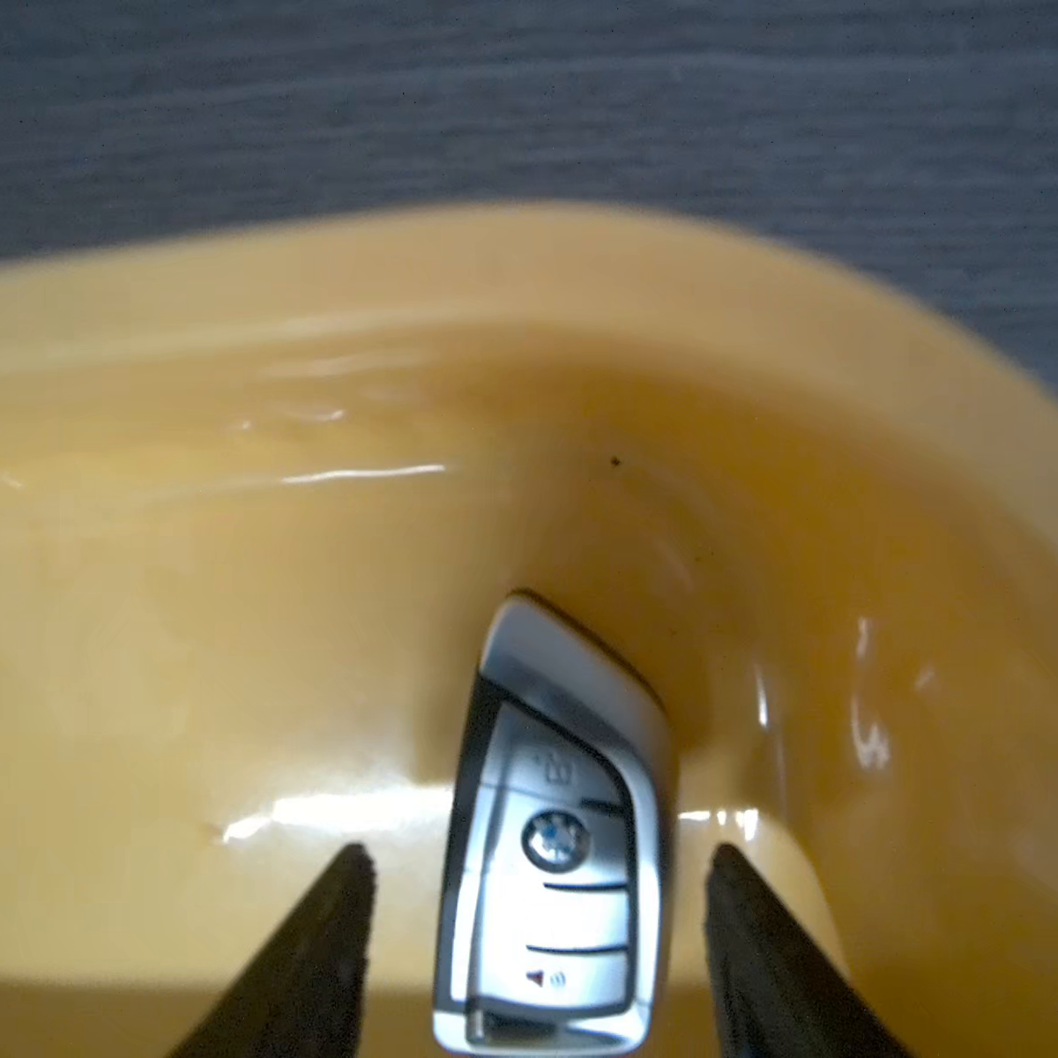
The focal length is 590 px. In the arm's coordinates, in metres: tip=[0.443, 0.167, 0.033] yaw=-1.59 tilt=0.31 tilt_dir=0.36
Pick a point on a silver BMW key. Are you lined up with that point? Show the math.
Silver BMW key: pixel (555, 883)
Where the gripper would land: (560, 870)
Offset right in the picture: about 0.000 m
Offset up in the picture: about 0.000 m
Picture right, in the arm's axes = (cos(yaw), sin(yaw)) = (cos(-1.59), sin(-1.59)) = (-0.019, -1.000)
Picture up, in the arm's axes = (-sin(yaw), cos(yaw)) = (1.000, -0.019)
Move = offset right * picture right + offset up * picture up = 0.000 * (-0.019, -1.000) + 0.000 * (1.000, -0.019) = (0.000, 0.000) m
New position = tip + move = (0.443, 0.167) + (0.000, 0.000) = (0.443, 0.167) m
Length of the move = sqrt(0.000^2 + 0.000^2) = 0.000 m
Lined up (within 0.02 m)? 0.000 < 0.02, so yes
